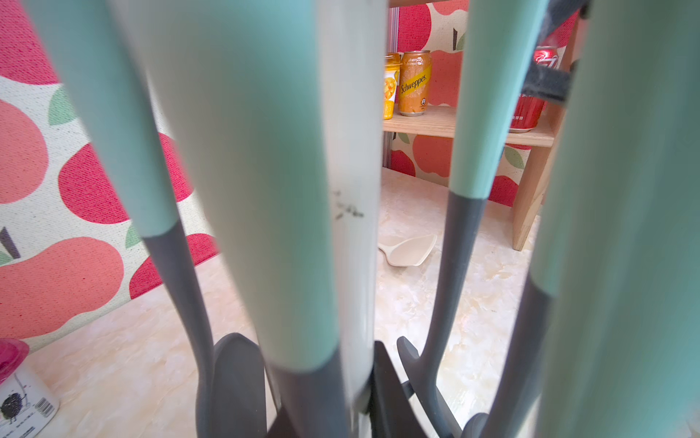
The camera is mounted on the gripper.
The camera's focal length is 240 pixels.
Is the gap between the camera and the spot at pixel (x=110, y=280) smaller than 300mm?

No.

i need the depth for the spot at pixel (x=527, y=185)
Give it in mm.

503

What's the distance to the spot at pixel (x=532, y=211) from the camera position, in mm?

442

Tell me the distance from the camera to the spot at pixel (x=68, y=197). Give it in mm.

364

